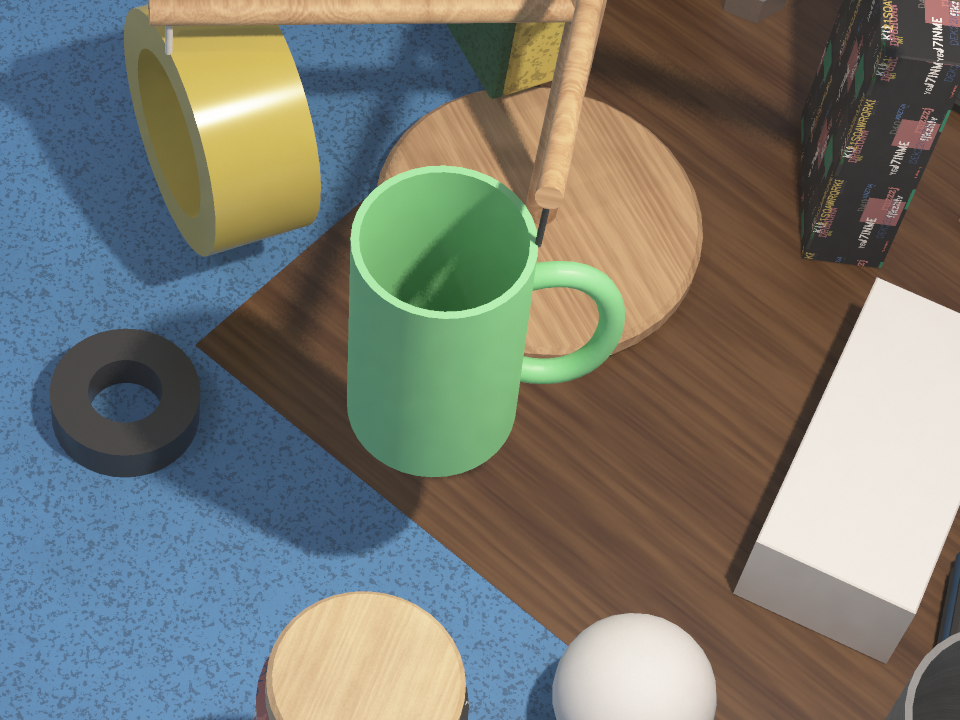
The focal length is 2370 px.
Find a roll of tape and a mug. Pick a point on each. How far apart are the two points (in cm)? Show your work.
Roll of tape: pixel (227, 129), depth ≈ 98.0 cm
Mug: pixel (453, 361), depth ≈ 85.5 cm
Offset in the image plane ≈ 13.5 cm
Depth offset = 98.0 - 85.5 = 12.5 cm
Straight-line distance = √(offset in the image plane² + depth offset²) = √(13.5² + 12.5²) = 18.4 cm
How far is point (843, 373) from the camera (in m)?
1.04
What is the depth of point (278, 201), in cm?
100.6
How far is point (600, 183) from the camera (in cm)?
112.7
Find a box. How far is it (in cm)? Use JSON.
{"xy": [869, 481], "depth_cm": 101.2}
